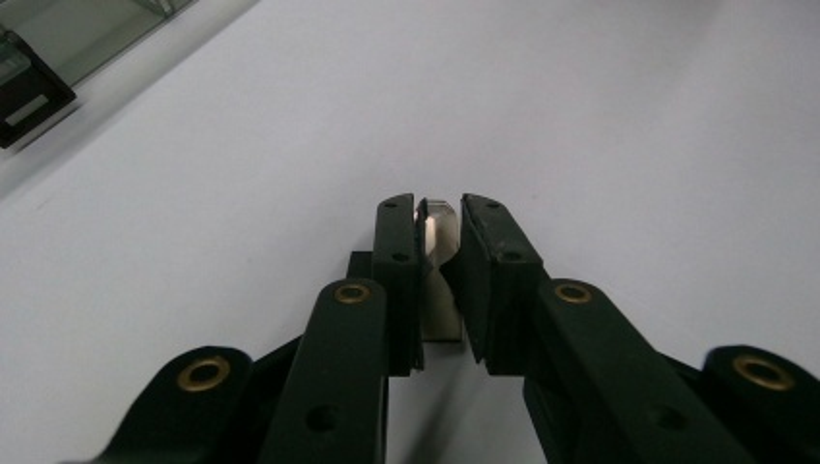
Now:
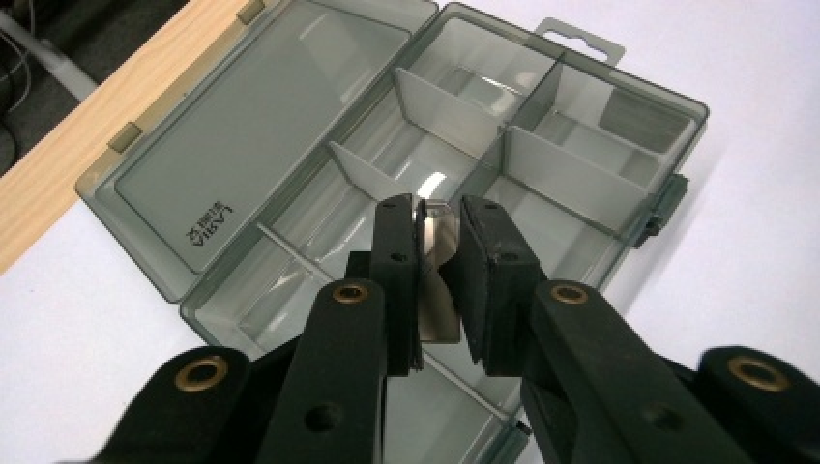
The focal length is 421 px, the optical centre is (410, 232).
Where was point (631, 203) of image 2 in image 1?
out of view
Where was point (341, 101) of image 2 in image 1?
out of view
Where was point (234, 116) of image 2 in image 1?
out of view
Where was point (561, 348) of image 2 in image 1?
on the gripper
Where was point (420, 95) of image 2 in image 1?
out of view
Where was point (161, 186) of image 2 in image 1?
out of view
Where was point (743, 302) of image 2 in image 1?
[368, 0]
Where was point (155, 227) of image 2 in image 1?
out of view
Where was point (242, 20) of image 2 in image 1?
out of view
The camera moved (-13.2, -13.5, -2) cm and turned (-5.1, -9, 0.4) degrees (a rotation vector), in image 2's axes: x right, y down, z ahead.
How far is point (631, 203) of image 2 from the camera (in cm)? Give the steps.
In image 1: out of view, so can't triangulate
Depth ~ 16.5 cm
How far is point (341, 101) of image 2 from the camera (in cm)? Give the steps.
In image 1: out of view, so can't triangulate
Depth ~ 24.1 cm
